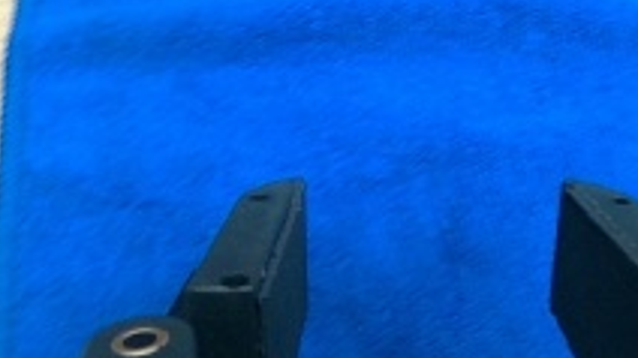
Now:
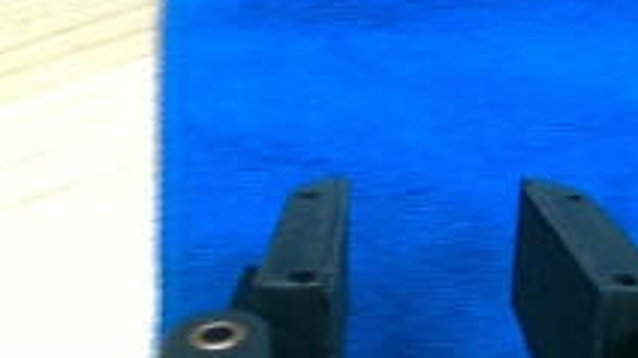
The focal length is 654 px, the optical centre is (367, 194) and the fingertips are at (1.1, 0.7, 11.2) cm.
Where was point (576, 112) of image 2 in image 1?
[417, 144]
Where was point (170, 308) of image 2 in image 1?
out of view
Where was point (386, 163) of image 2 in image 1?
[222, 203]
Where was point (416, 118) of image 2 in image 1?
[259, 155]
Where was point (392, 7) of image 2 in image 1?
[243, 41]
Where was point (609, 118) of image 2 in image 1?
[449, 149]
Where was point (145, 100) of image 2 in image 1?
out of view
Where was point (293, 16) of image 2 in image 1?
[142, 52]
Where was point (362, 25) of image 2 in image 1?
[212, 60]
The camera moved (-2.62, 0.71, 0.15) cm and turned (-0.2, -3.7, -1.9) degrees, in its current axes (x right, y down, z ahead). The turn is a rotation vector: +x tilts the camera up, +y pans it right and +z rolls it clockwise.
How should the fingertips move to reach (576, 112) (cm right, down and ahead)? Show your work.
In image 1: (417, 144)
Lens distortion: small
Corrected for the turn = (417, 144) rotated by (0.2, 3.7, 1.9) degrees = (461, 144)
Parallax in x = 461 − 576 = -115 px
Pixels from centre = 461 − 367 = 94 px
Depth = (focal length × move right − pixels from centre × move ahead) ÷ parallax = (654 × (-2.62) − 94 × 0.15) ÷ (-115) = (-1713.48 − 14.1) ÷ (-115) = -1727.58 ÷ (-115) = 15.0 cm
Right of the camera = (x − centre x) × depth ÷ focal length = (576 − 367) × 15.0 ÷ 654 = 4.8 cm
Down from the camera = (y − centre y) × depth ÷ focal length = (112 − 194) × 15.0 ÷ 654 = -1.9 cm
Offset = (right, down, depth) − fingertips = (4.8, -1.9, 15.0) − (1.1, 0.7, 11.2) = (3.7, -2.6, 3.8) cm
Between the fingers? no
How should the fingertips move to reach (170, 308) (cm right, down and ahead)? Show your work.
In image 1: out of view, so can't triangulate
Depth by eye ≈ 12.7 cm
Right of the camera = (x − centre x) × depth ÷ focal length = (170 − 367) × 12.7 ÷ 654 = -3.8 cm
Down from the camera = (y − centre y) × depth ÷ focal length = (308 − 194) × 12.7 ÷ 654 = 2.2 cm
Offset = (right, down, depth) − fingertips = (-3.8, 2.2, 12.7) − (1.1, 0.7, 11.2) = (-4.9, 1.5, 1.5) cm
Between the fingers? no
